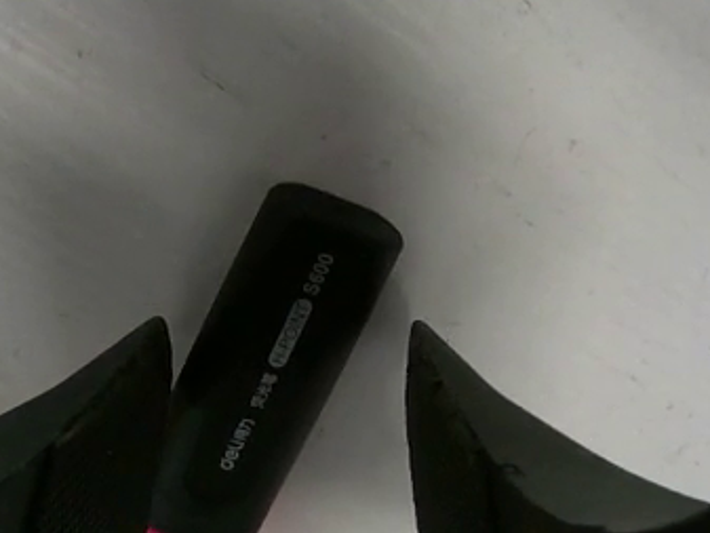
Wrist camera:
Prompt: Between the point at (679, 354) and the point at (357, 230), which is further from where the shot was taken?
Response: point at (679, 354)

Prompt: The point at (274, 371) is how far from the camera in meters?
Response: 0.141

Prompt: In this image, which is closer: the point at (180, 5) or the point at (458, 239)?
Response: point at (180, 5)

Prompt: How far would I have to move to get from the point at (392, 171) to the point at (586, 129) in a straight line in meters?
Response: 0.032

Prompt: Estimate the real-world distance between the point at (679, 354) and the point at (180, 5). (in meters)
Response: 0.111

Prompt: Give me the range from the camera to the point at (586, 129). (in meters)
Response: 0.134

